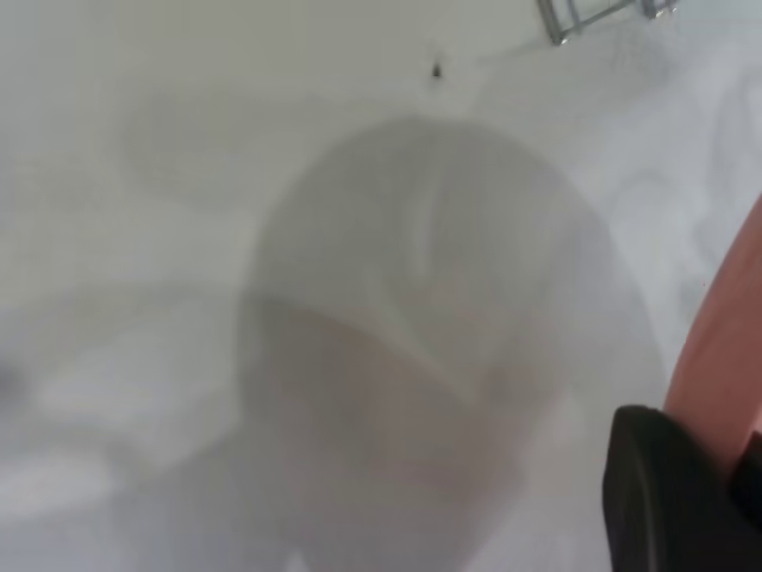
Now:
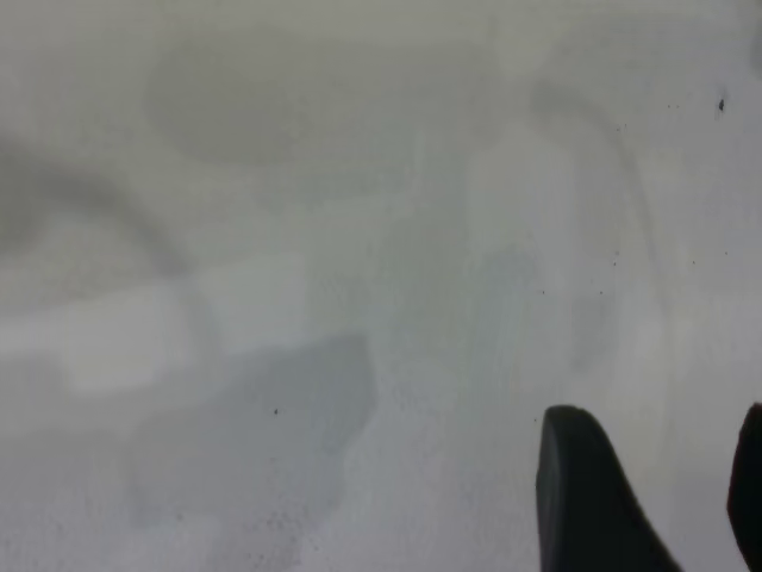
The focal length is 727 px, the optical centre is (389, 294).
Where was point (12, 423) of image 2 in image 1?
out of view
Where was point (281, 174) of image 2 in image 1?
out of view
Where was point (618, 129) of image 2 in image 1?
[277, 139]
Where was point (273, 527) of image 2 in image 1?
out of view
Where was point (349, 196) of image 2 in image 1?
out of view
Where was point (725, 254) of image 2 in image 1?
[503, 229]
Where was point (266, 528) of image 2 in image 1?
out of view
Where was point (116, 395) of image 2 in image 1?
out of view
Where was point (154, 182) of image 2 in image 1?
out of view
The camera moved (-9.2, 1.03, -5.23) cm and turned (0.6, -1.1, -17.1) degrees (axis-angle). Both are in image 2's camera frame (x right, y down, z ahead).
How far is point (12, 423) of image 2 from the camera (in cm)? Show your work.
Same point in image 1: out of view, so can't triangulate
Estimated depth ≈ 13.5 cm
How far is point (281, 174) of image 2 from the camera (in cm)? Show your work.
Same point in image 1: out of view, so can't triangulate
Estimated depth ≈ 16.7 cm
